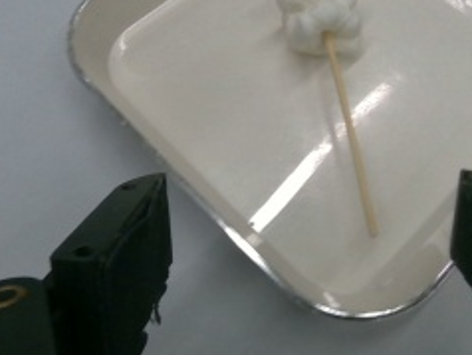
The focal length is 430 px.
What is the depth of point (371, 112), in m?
0.155
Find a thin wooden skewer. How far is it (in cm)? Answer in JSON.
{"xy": [371, 219], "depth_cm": 14.1}
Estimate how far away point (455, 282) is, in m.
0.135
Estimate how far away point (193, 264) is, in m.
0.136
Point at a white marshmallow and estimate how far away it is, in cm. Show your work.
Position in the image: (318, 10)
Edges: (284, 17), (359, 17)
Apparent span = 359 - 284 = 75 px
True span ≈ 2.9 cm
Distance = focal length * true span / apparent span = 430 * 2.9 / 75 = 16.6 cm
